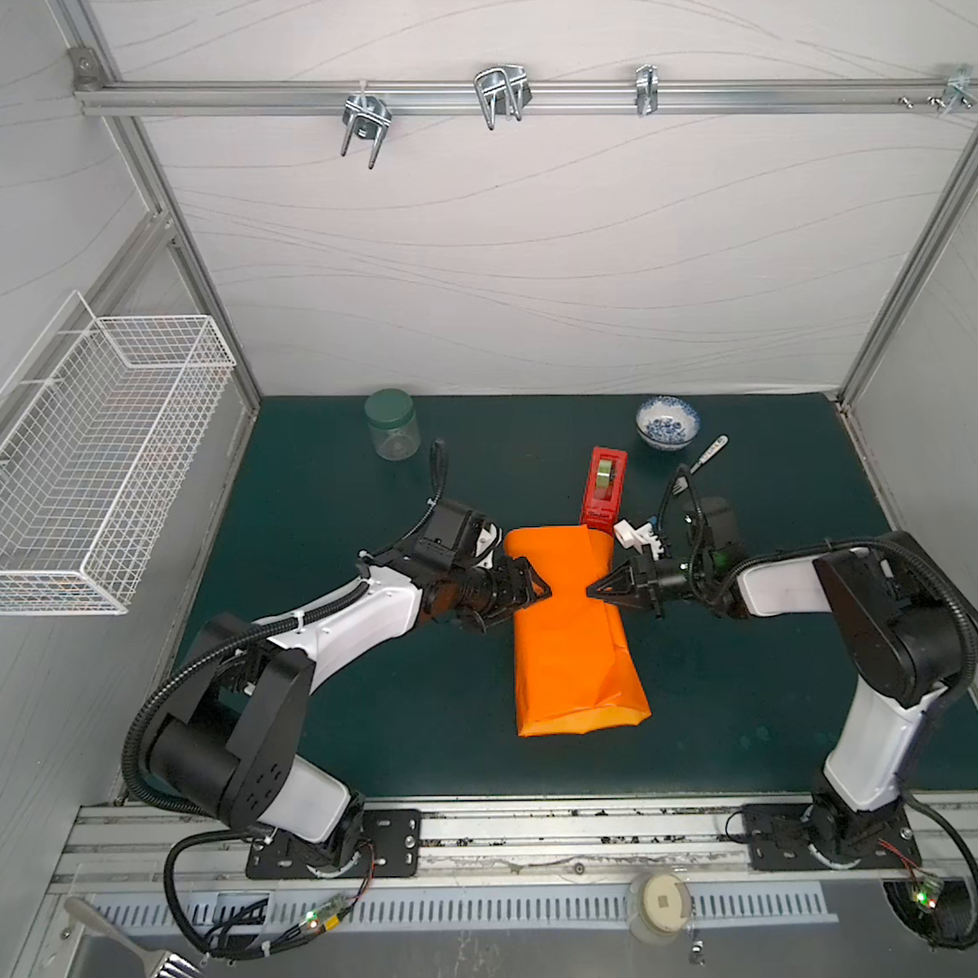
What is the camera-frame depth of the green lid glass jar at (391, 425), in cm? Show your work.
Opposite edges: (391, 389), (391, 461)
Physical span ~ 13.7 cm
Apparent span = 461 - 389 = 72 px
Focal length ~ 630 px
Depth = focal length * physical span / apparent span = 630 * 13.7 / 72 = 119.9 cm
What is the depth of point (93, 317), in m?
0.77
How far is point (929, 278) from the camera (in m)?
1.05
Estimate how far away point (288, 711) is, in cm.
44.4
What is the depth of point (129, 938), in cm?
68.7
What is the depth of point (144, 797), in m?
0.44
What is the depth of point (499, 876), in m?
0.73
